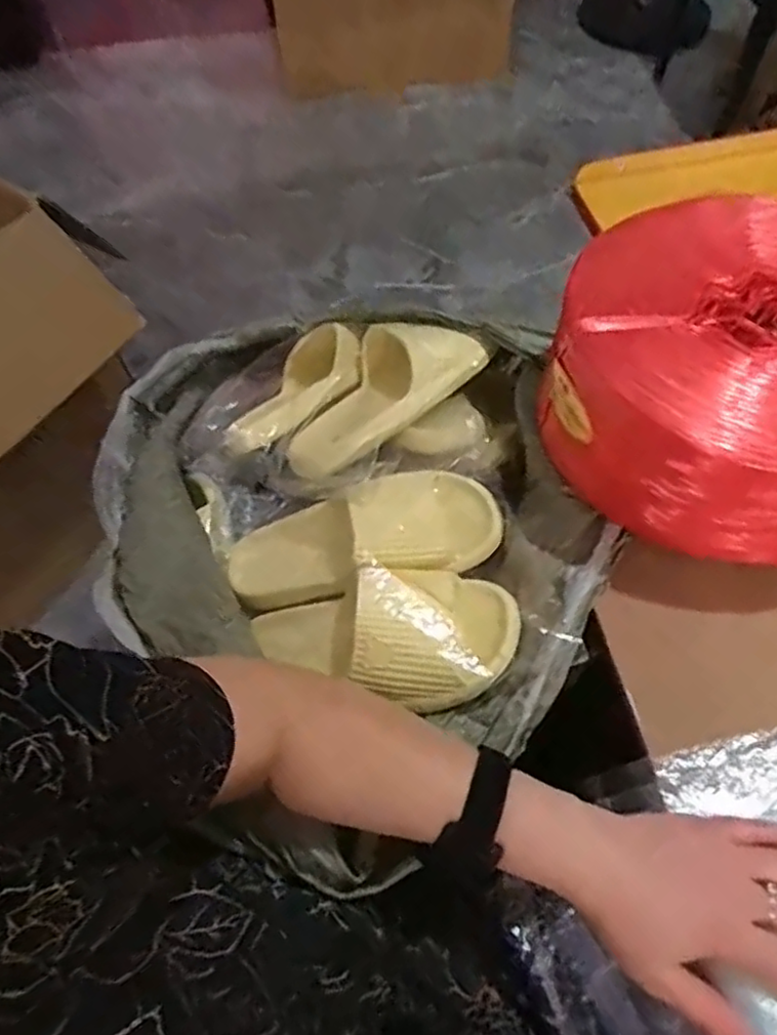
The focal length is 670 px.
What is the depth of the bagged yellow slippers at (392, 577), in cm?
53.4
